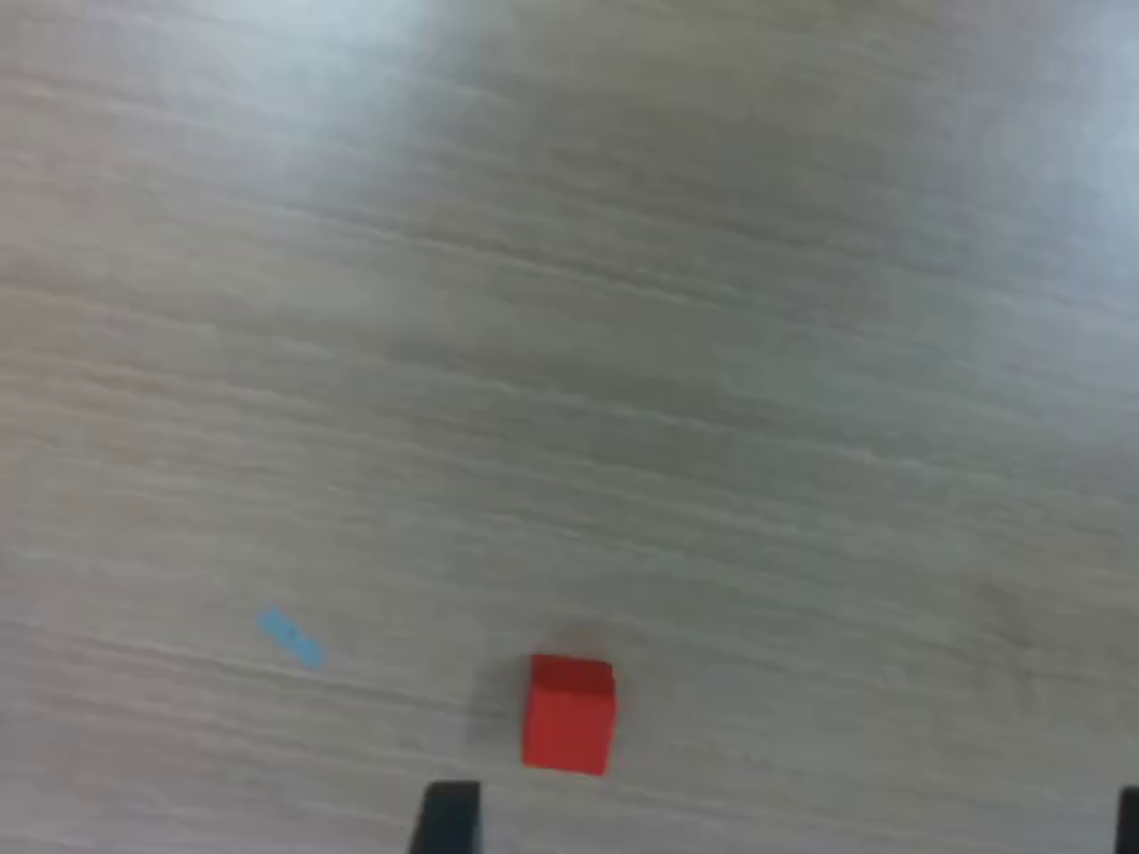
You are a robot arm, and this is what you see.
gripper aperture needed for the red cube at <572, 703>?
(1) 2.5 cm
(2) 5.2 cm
(1) 2.5 cm
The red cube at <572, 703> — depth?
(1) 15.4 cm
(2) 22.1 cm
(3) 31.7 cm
(3) 31.7 cm
